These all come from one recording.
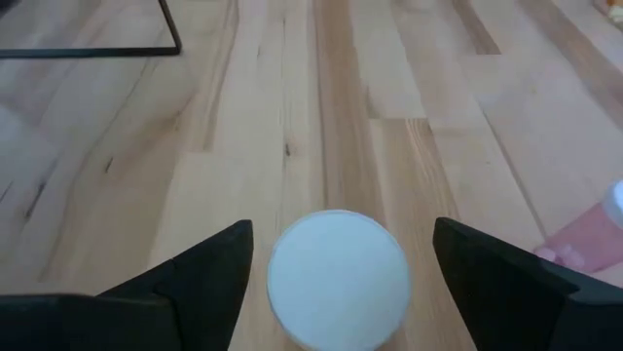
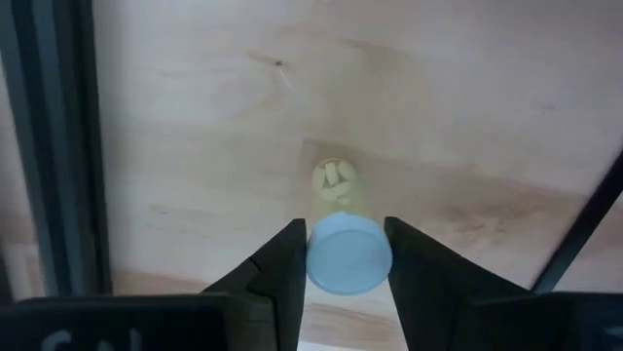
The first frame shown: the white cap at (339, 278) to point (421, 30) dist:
0.288 meters.
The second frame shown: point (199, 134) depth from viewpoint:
0.139 meters.
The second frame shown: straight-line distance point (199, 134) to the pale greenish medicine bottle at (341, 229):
0.084 meters.
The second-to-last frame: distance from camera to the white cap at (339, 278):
0.095 meters.
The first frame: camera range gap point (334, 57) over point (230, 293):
0.191 meters.
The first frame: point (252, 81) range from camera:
0.257 meters.
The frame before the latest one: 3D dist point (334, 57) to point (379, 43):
0.048 meters.
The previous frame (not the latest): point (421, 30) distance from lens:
0.304 meters.
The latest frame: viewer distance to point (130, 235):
0.160 meters.
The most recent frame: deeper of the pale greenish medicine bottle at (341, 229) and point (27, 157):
Point (27, 157).
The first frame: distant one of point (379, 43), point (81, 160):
Point (379, 43).
